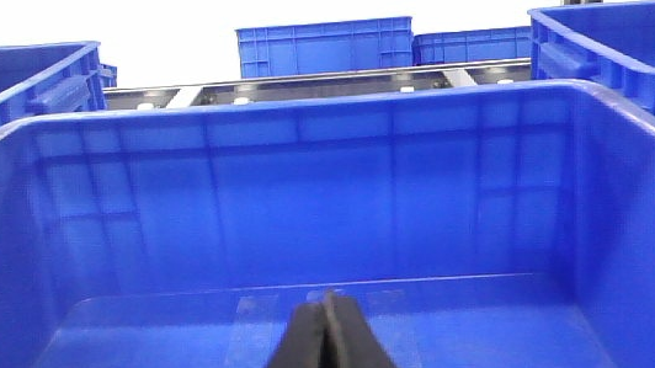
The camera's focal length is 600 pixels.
> How much more must the gripper move forward for its fingers to be level with the empty blue crate at pixel (613, 270)? Measure in inches.
approximately 10.0 inches
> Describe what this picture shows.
A dark gripper tip points into an empty blue plastic crate, with more blue crates and a metal-framed structure behind it.
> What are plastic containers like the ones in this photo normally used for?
They are normally used for storing and carrying goods.
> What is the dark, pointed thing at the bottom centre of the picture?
It looks like the closed tips of the robot's gripper.
> gripper has to go left to reach the empty blue crate at pixel (613, 270)?
no
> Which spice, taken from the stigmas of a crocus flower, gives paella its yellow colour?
Saffron
